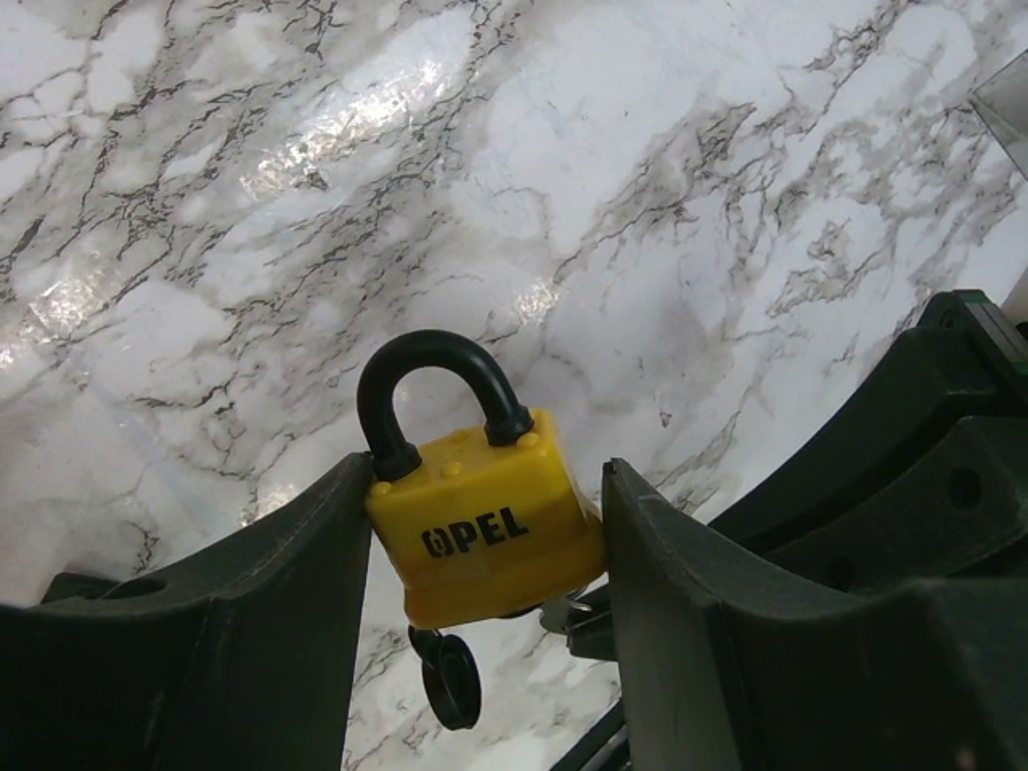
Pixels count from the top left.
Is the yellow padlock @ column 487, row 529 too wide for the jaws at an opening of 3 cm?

yes

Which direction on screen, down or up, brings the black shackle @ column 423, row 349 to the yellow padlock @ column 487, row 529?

down

